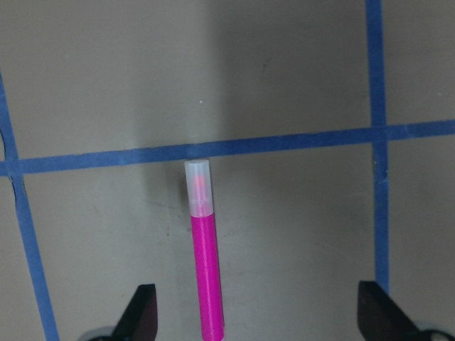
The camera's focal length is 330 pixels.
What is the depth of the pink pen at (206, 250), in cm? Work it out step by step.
Real size ≈ 1.6 cm
Endpoints: (193, 252), (217, 249)
Size in the image = √((217 - 193)² + (252 - 249)²) = 24 px
Depth = focal length · real size / size in the image = 330 · 1.6 / 24 = 22.0 cm
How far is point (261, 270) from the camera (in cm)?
23.4
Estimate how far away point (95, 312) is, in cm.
23.8
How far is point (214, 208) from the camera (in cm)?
22.6
